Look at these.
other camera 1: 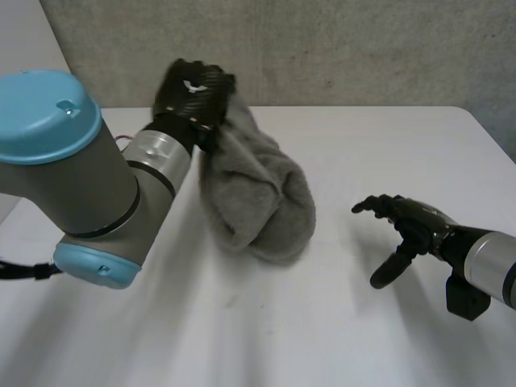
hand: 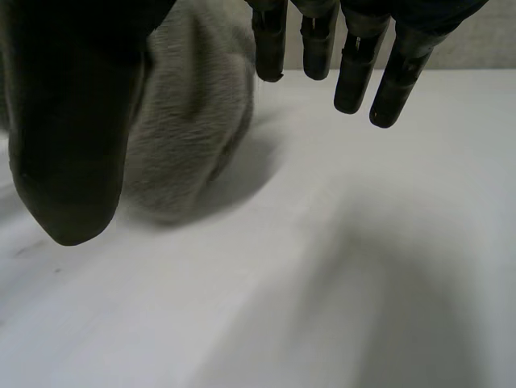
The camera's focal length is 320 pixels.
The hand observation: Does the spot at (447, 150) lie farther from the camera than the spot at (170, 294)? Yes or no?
yes

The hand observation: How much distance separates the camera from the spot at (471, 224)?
approx. 27.6 cm

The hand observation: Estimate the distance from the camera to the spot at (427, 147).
approx. 38.2 cm

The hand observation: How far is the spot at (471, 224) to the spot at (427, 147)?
approx. 13.7 cm

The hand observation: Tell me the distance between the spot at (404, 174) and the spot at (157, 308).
approx. 28.6 cm

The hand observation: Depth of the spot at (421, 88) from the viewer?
approx. 54.7 cm

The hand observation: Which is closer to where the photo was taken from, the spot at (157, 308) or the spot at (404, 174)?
the spot at (157, 308)

